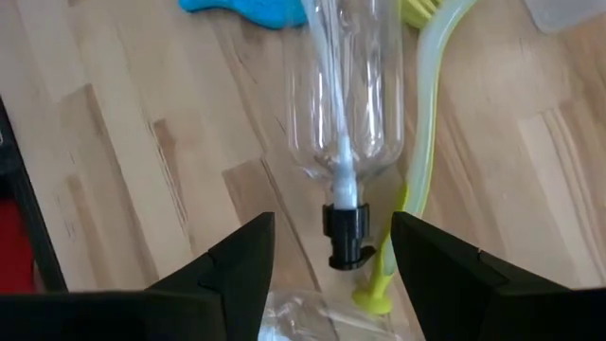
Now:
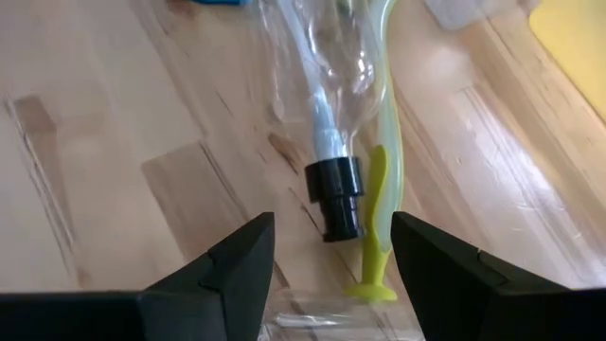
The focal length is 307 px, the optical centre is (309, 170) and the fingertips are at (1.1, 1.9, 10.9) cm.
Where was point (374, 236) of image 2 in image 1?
[380, 263]
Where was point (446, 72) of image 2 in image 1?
[526, 87]
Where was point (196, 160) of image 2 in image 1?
[257, 172]
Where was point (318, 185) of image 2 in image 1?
[328, 226]
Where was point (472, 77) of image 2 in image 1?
[561, 94]
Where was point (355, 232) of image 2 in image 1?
[352, 266]
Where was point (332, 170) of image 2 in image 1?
[341, 217]
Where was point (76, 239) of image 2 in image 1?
[187, 218]
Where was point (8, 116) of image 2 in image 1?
[151, 133]
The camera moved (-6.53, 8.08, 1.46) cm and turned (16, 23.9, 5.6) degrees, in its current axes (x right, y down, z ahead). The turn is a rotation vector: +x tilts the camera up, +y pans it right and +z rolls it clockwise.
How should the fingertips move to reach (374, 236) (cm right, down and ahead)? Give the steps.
In image 1: (380, 263)
Lens distortion: small
Without the rotation = (380, 263) rotated by (-16, -23.9, -5.6) degrees = (265, 365)
Shift in y = 365 - 236 = 129 px
Pixels from centre = 365 - 170 = 195 px
Depth = (focal length * move down - pixels from centre * move ahead) / shift = (307 * 8.08 - 195 * 1.46) / 129 = (2480.56 - 284.7) / 129 = 2195.86 / 129 = 17.0 cm
Right of the camera = (x - centre x) * depth / focal length = (374 - 309) * 17.0 / 307 = 3.6 cm
Down from the camera = (y - centre y) * depth / focal length = (236 - 170) * 17.0 / 307 = 3.7 cm
Offset = (right, down, depth) - fingertips = (3.6, 3.7, 17.0) - (1.1, 1.9, 10.9) = (2.5, 1.8, 6.1) cm
Is that point where the fingertips would close? no
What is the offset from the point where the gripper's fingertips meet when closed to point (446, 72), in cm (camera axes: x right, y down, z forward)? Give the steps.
In image 1: (526, 87)
Lens distortion: small
Without the rotation = (526, 87) rotated by (-16, -23.9, -5.6) degrees = (363, 171)
Shift in y = 171 - 72 = 99 px
Pixels from centre = 171 - 170 = 1 px
Depth = (focal length * move down - pixels from centre * move ahead) / shift = (307 * 8.08 - 1 * 1.46) / 99 = (2480.56 - 1.46) / 99 = 2479.1 / 99 = 25.0 cm
Right of the camera = (x - centre x) * depth / focal length = (446 - 309) * 25.0 / 307 = 11.2 cm
Down from the camera = (y - centre y) * depth / focal length = (72 - 170) * 25.0 / 307 = -8.0 cm
Offset = (right, down, depth) - fingertips = (11.2, -8.0, 25.0) - (1.1, 1.9, 10.9) = (10.1, -9.9, 14.1) cm
Is that point where the fingertips would close? no
